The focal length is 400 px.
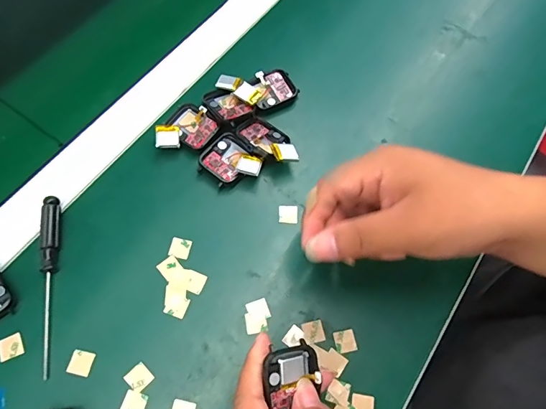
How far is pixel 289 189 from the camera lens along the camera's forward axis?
345 mm

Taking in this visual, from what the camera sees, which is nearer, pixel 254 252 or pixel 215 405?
pixel 215 405

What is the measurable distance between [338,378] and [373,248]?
0.11 m

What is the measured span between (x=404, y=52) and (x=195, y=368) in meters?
0.35

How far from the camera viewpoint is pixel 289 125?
366mm

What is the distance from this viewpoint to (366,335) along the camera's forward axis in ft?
1.00

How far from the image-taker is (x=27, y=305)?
0.969 ft

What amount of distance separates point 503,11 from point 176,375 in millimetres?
493

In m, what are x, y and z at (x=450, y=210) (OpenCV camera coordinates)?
(0.103, 0.004, 0.233)

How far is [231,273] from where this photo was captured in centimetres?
31.4

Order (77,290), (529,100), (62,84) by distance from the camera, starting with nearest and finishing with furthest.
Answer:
1. (77,290)
2. (529,100)
3. (62,84)

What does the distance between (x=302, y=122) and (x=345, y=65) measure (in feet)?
0.26

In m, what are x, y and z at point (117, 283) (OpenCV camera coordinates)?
(-0.119, 0.061, 0.307)

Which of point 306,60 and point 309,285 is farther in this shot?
point 306,60

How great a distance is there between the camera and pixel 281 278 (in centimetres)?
31.7

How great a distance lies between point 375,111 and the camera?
382 millimetres

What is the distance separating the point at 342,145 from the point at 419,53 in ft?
0.46

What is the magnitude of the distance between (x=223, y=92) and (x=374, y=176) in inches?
7.29

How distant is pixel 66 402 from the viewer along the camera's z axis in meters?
0.27

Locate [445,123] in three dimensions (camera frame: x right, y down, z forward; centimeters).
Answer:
(16.4, -7.7, 38.3)

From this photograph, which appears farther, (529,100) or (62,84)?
(62,84)

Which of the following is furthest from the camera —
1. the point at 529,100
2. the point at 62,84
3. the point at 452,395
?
the point at 62,84

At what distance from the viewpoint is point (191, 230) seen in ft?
1.07
